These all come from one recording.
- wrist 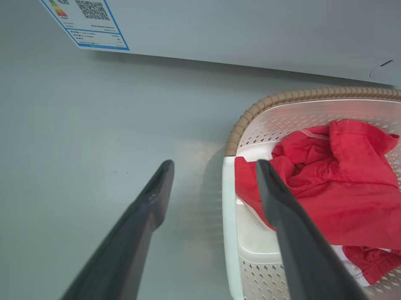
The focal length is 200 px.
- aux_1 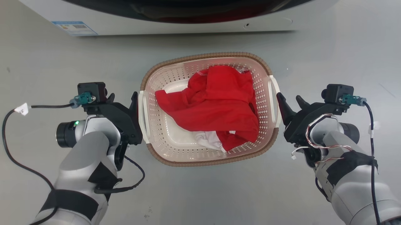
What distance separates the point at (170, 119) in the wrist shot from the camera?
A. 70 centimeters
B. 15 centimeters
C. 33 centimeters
C
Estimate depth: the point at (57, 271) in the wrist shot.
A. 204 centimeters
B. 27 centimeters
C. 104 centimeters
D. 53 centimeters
B
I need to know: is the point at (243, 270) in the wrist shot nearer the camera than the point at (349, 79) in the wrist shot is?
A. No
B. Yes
B
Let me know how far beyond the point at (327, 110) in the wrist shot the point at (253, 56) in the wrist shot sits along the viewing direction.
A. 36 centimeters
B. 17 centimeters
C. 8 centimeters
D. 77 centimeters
C
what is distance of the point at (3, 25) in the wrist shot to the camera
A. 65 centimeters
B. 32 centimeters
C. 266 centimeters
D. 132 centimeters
B
